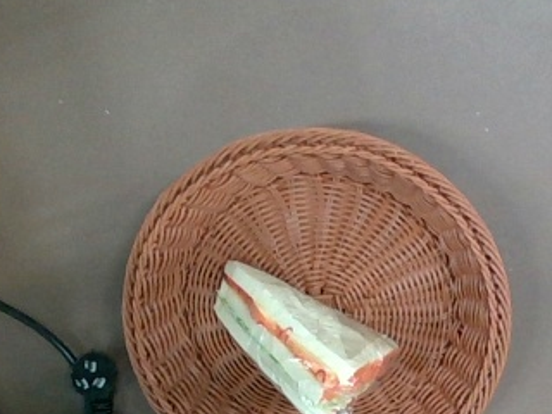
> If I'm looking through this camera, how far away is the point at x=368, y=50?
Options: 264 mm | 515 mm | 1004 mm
515 mm
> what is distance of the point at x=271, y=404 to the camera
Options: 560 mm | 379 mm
560 mm
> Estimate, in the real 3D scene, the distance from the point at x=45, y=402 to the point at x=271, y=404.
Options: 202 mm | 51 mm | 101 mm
202 mm
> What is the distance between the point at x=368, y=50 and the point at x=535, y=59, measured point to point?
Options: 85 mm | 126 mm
126 mm
